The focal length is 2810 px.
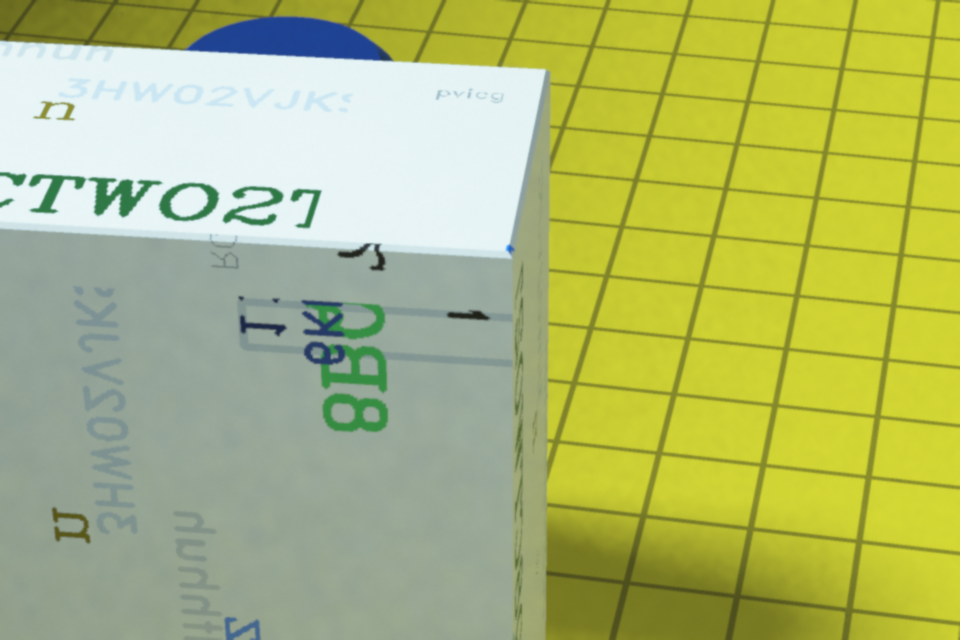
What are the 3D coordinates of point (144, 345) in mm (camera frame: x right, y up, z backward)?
(-53, -4, -447)

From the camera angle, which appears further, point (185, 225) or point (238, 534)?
point (238, 534)

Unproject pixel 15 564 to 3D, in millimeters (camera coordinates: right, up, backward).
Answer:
(-79, -41, -475)

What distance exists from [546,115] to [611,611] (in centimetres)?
22.9

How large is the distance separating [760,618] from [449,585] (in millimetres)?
223

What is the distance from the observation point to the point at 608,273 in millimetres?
804

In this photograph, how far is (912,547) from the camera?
2.290ft

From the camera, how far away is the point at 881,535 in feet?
2.304

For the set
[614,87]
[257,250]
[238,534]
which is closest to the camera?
[257,250]

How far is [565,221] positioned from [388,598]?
368 mm

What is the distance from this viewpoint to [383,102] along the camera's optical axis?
468 millimetres

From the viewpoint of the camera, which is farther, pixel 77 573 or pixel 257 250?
pixel 77 573

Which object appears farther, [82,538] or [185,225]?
[82,538]

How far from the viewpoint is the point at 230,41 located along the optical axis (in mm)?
638

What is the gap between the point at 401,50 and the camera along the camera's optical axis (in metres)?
0.917

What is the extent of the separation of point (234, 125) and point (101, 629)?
90 millimetres

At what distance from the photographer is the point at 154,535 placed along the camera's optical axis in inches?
18.42

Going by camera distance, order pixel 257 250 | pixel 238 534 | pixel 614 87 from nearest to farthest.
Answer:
1. pixel 257 250
2. pixel 238 534
3. pixel 614 87

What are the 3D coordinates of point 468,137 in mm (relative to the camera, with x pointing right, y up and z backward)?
(-2, 30, -459)

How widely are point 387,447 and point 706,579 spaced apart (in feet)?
0.821

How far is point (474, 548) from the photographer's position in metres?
0.461

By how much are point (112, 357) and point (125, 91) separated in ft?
0.165

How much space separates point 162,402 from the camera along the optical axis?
45.2 cm
